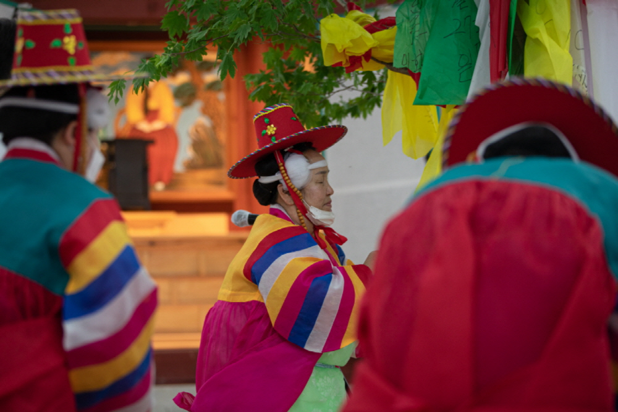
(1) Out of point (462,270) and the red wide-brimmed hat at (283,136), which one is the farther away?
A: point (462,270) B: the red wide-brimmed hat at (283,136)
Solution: B
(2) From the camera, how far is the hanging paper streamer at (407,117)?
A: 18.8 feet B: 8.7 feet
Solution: B
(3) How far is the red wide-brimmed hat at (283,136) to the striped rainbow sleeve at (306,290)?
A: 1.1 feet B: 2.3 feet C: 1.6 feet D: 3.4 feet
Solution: C
